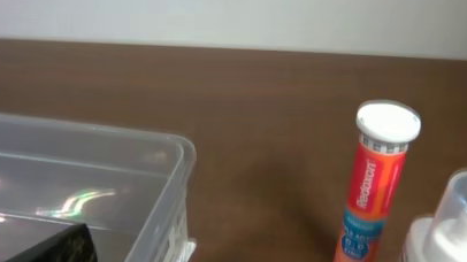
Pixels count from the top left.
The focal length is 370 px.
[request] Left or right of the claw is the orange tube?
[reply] right
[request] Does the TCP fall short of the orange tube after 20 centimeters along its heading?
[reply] nope
